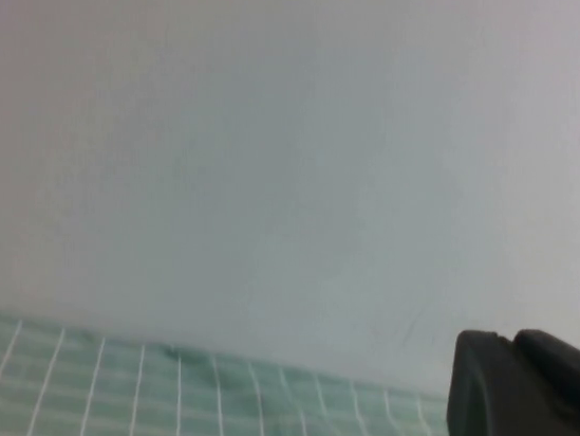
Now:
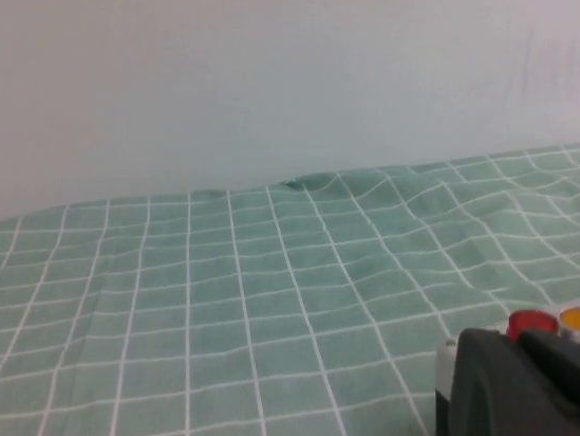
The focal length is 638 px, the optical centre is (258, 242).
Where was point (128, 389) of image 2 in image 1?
out of view
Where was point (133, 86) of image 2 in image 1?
[44, 217]
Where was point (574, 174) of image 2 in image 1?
out of view
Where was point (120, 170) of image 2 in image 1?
[1, 283]
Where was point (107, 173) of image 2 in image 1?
out of view
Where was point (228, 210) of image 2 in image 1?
[95, 366]
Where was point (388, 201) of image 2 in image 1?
[249, 411]
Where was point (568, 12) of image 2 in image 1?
[463, 290]
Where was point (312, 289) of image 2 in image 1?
out of view
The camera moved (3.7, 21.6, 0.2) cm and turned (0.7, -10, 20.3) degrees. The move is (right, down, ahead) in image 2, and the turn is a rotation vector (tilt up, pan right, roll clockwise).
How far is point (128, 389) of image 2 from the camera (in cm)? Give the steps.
Same point in image 1: out of view, so can't triangulate
Estimated depth ≈ 45.0 cm
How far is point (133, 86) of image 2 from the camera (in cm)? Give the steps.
Same point in image 1: (44, 217)
Lens distortion: small
Without the rotation = (44, 217) rotated by (-0.7, 10, -20.3) degrees = (166, 279)
Disparity in y = 279 − 86 = 193 px
Pixels from centre = 279 − 242 = 37 px
Depth = (focal length × move down − pixels from centre × move ahead) / disparity = (638 × 21.6 − 37 × 0.2) / 193 = (13780.8 − 7.4) / 193 = 13773.4 / 193 = 71.4 cm
